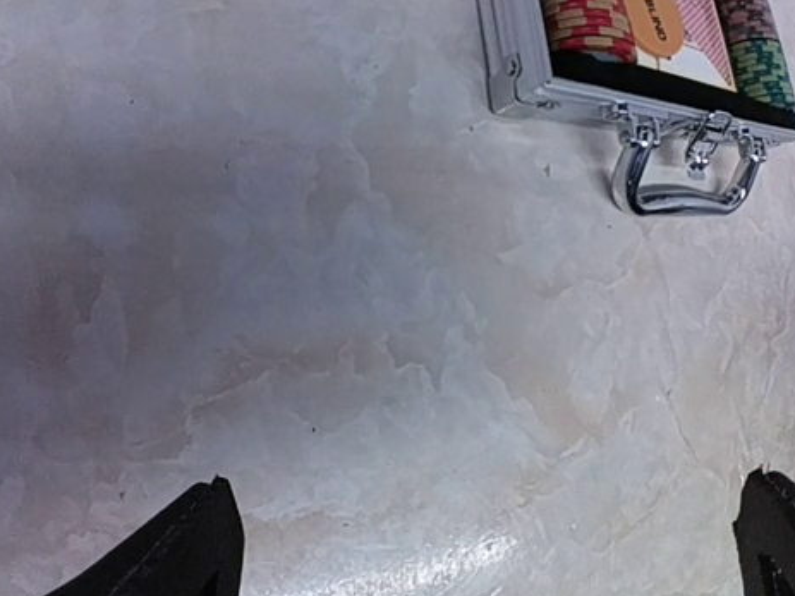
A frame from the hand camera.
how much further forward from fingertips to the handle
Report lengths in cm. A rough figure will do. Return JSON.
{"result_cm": 18}
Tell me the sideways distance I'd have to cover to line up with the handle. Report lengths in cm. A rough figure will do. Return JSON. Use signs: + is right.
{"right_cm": 8}
